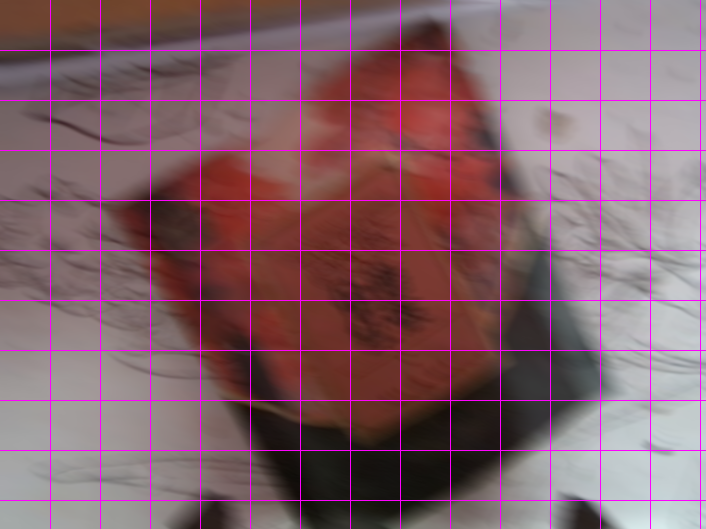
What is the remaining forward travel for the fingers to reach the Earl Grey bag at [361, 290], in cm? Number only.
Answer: 2.6
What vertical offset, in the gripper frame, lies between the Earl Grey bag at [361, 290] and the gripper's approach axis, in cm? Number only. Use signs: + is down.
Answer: -3.6
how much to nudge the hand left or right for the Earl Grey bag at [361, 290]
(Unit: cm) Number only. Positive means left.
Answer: 0.9
